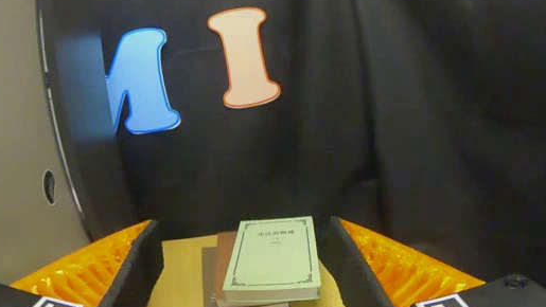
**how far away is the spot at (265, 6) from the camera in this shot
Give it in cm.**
80.2

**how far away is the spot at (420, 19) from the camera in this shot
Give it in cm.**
69.7

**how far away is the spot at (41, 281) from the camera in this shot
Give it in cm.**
8.8

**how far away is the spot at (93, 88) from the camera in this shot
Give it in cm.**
52.4

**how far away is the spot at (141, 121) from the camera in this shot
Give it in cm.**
78.2

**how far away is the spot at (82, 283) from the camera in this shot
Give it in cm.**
9.3

